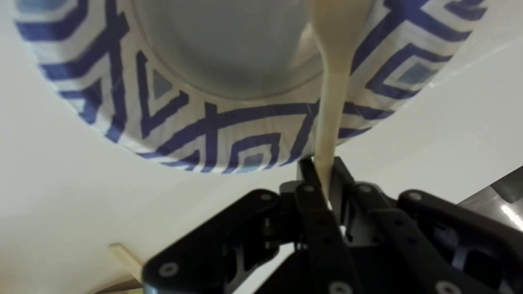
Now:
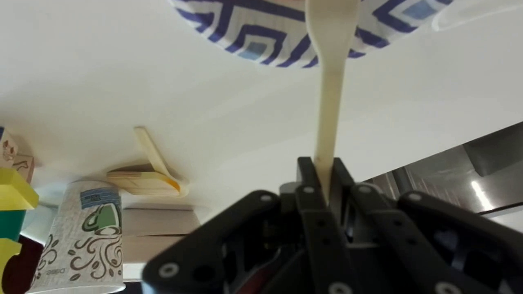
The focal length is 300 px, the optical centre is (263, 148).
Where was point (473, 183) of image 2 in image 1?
[503, 208]
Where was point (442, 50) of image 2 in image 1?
[441, 103]
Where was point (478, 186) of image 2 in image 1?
[510, 211]
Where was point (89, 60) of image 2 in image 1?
[34, 189]
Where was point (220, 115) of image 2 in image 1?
[205, 214]
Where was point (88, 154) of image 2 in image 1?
[61, 282]
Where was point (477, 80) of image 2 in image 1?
[488, 125]
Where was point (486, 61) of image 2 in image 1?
[494, 104]
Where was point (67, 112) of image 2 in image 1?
[24, 246]
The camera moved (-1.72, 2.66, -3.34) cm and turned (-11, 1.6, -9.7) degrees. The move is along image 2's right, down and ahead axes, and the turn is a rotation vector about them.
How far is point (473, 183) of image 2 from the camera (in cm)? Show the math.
Match in image 1: (503, 208)
Lens distortion: small
Corrected for the turn = (503, 208) rotated by (11, -1.6, 9.7) degrees = (474, 186)
Parallax in y = 186 - 183 = 3 px, too small to triangulate
Depth ~ 317.6 cm
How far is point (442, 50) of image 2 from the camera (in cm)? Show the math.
Match in image 1: (441, 103)
Lens distortion: small
Corrected for the turn = (441, 103) rotated by (11, -1.6, 9.7) degrees = (446, 75)
Parallax in y = 75 - 50 = 25 px
Pixels from centre = 75 - 148 = -73 px
Depth = (focal length * move down - pixels from centre * move ahead) / parallax = (300 * 2.66 - (-73) * (-3.34)) / 25 = (798 - 243.82) / 25 = 554.18 / 25 = 22.2 cm
